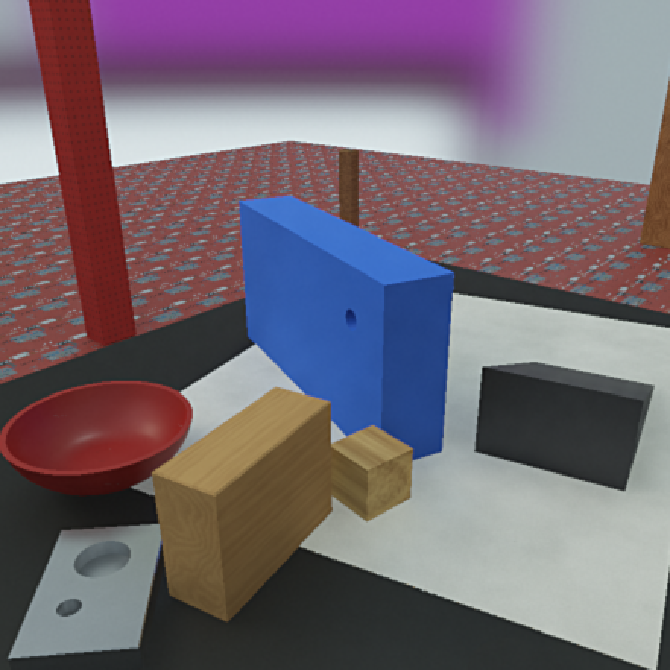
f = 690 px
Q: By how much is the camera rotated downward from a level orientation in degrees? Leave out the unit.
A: 23
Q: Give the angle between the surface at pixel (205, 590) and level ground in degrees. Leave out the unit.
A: 90
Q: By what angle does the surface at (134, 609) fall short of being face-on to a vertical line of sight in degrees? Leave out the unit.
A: 0
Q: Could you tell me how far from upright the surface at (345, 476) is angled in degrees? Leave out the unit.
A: 0
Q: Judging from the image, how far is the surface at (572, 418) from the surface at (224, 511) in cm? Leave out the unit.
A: 18.2
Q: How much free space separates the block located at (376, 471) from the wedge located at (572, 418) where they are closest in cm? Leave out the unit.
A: 5.6
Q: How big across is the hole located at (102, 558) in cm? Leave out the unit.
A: 2.2
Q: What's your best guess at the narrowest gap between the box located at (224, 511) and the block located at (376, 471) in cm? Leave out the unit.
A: 0.8
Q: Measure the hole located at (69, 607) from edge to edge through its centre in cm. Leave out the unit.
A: 0.9
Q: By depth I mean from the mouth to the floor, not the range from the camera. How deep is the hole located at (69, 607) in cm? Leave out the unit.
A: 0.6
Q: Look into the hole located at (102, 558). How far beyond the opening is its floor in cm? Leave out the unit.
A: 0.7
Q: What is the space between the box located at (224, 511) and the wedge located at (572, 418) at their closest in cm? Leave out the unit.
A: 9.2
